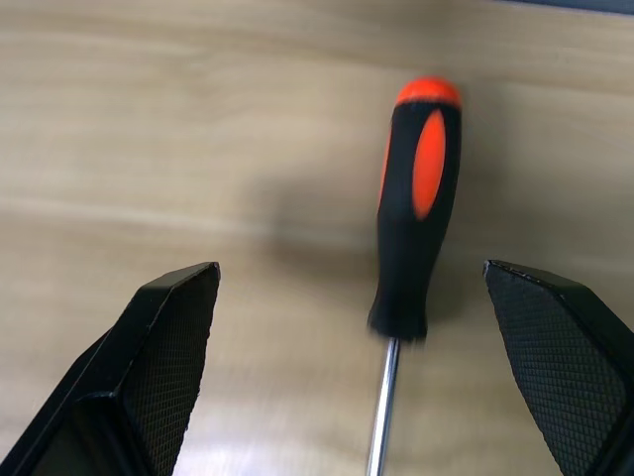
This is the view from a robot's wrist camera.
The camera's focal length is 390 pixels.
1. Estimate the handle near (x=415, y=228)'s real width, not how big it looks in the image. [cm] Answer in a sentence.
Side to side, the width of the handle near (x=415, y=228) is about 2.3 cm.
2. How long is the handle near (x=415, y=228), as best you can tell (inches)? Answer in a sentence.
At its longest, the handle near (x=415, y=228) measures roughly 3.5 in.
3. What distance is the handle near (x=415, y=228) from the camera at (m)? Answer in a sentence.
In this image, the depth of the handle near (x=415, y=228) is roughly 0.123 m.
